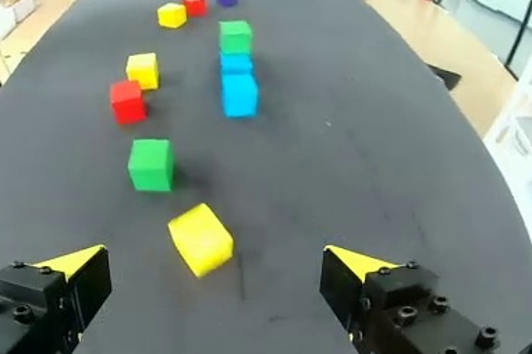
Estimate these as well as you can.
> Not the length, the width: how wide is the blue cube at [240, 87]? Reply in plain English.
The blue cube at [240, 87] measures 3 cm across.
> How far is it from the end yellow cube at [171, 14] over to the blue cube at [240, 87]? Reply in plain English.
The segment joining the end yellow cube at [171, 14] and the blue cube at [240, 87] has a length of 22 cm.
